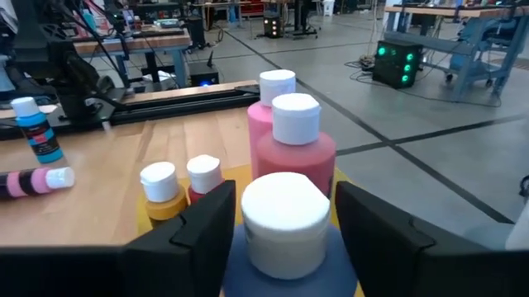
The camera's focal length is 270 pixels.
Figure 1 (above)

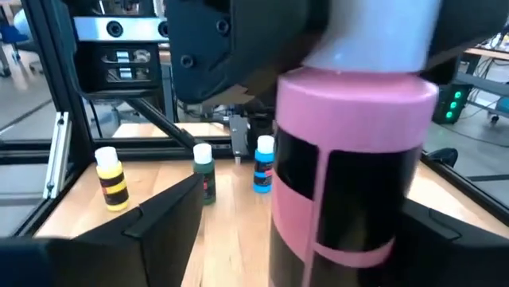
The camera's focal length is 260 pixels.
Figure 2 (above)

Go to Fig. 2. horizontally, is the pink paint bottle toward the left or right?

right

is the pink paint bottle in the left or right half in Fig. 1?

left

